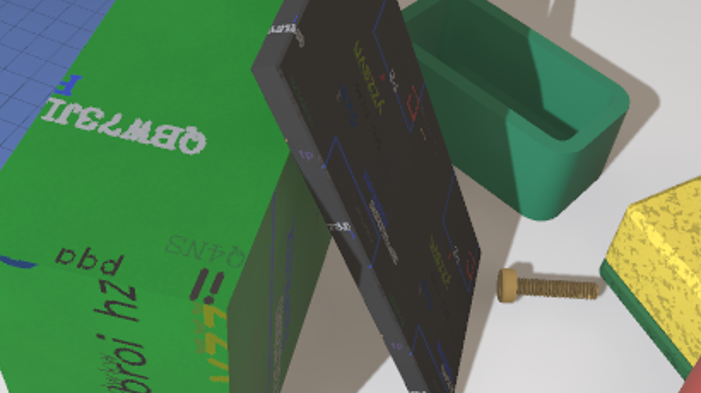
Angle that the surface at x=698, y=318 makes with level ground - 90 degrees
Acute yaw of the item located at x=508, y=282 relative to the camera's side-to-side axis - 2 degrees
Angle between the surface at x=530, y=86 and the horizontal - 90 degrees
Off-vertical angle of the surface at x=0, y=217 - 90 degrees
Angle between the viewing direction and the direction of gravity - 40 degrees
